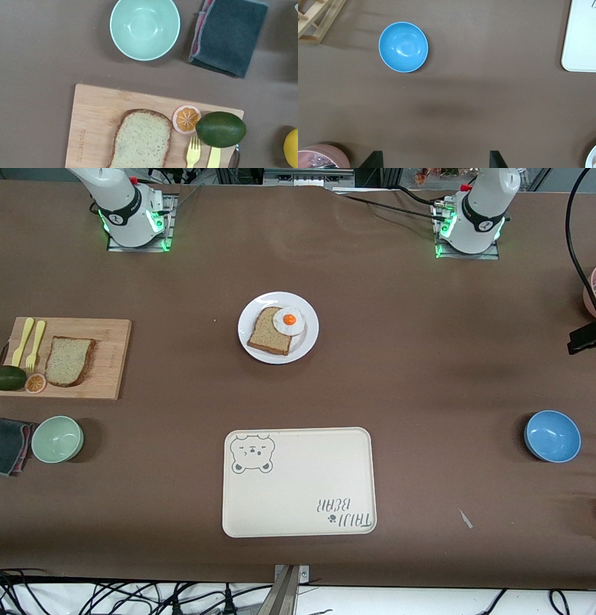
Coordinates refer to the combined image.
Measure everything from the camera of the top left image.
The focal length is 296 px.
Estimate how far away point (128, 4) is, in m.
0.513
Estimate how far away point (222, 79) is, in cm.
56.7
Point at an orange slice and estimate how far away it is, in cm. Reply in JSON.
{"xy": [186, 119], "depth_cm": 56.5}
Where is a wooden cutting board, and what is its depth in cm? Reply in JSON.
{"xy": [90, 147], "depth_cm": 58.4}
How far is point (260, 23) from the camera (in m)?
0.531
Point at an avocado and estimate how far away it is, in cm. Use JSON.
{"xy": [222, 129], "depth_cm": 51.2}
